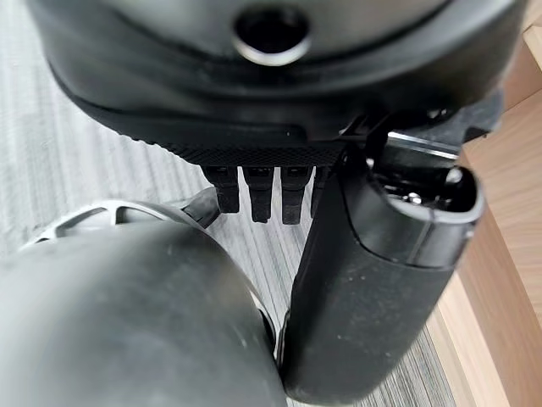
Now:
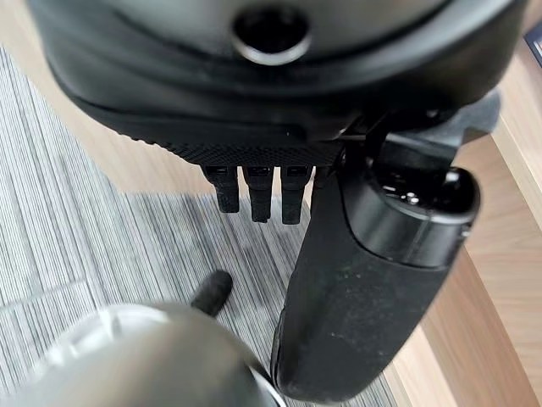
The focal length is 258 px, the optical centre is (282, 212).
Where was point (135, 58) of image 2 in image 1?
on the gripper
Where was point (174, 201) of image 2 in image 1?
hidden
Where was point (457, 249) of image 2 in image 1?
on the gripper
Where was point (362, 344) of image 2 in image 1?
on the gripper
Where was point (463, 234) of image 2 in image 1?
on the gripper
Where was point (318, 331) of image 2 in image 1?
on the gripper
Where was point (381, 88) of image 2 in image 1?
on the gripper
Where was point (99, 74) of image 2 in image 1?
on the gripper
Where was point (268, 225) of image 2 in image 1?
hidden
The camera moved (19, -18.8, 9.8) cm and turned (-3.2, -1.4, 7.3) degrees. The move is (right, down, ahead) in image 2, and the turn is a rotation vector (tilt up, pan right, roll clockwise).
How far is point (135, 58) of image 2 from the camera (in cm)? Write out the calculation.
Same point in image 1: it moves with the camera, so can't triangulate
Depth by eye ≈ 4.3 cm
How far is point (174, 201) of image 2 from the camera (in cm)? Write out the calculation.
Same point in image 1: hidden, so can't triangulate
Depth by eye ≈ 62.4 cm
